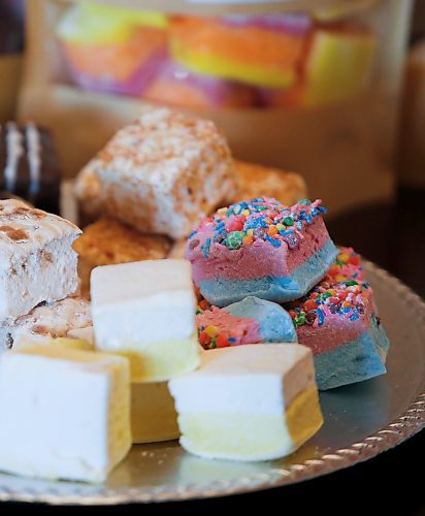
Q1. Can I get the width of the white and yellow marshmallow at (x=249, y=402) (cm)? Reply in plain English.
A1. The estimated width of the white and yellow marshmallow at (x=249, y=402) is 3.7 cm.

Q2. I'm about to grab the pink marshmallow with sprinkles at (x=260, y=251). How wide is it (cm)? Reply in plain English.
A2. The real-world width of the pink marshmallow with sprinkles at (x=260, y=251) is close to 4.1 cm.

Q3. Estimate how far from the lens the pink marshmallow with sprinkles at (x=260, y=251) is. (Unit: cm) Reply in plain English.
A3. The range from the camera to the pink marshmallow with sprinkles at (x=260, y=251) is 43.9 cm.

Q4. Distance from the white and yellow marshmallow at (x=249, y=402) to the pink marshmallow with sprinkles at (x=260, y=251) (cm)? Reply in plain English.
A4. Going straight from the pink marshmallow with sprinkles at (x=260, y=251) to the white and yellow marshmallow at (x=249, y=402) covers 6.1 cm.

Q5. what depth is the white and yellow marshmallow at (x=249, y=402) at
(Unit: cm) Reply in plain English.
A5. Measured from the camera, the white and yellow marshmallow at (x=249, y=402) is 39.3 cm away.

